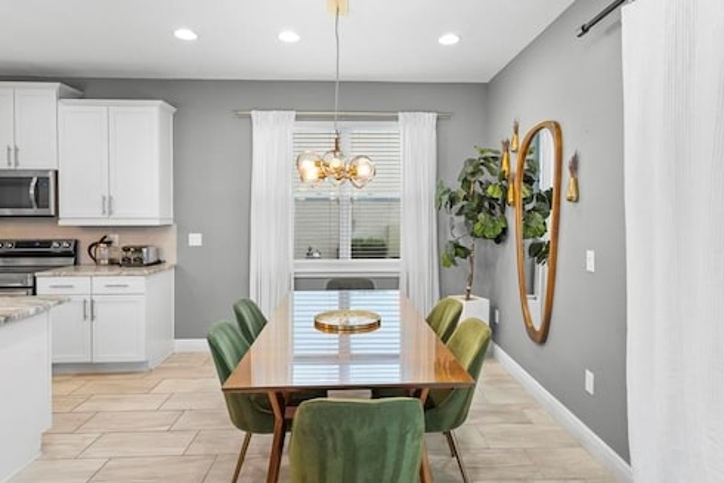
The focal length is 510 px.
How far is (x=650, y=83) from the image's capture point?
2.08m

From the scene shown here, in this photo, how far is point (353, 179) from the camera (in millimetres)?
3274

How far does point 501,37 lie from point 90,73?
3.69 meters

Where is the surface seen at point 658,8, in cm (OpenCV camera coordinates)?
(120, -94, 202)

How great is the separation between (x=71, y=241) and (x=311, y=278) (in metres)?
2.27

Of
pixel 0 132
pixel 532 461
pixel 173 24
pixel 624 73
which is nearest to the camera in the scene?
pixel 624 73

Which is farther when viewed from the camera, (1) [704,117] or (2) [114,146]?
(2) [114,146]

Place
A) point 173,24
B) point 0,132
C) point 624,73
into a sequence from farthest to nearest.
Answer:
point 0,132 > point 173,24 > point 624,73

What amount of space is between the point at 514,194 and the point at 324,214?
76.6 inches

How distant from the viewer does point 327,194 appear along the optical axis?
5.12 m

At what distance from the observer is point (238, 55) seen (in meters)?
4.23

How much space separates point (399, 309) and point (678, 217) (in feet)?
5.65

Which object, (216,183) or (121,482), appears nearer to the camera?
(121,482)

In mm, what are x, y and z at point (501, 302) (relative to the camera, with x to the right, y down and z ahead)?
(1268, 545, 4664)

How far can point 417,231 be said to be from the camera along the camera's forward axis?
5002 millimetres

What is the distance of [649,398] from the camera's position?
2.16 m

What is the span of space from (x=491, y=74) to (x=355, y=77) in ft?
4.25

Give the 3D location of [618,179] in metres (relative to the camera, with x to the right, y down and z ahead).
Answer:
(1.33, -0.32, 2.63)

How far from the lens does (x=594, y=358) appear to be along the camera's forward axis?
2940 mm

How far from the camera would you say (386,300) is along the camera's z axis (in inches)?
142

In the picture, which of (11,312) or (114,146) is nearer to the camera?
(11,312)

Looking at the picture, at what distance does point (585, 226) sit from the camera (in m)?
3.01

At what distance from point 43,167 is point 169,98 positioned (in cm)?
126
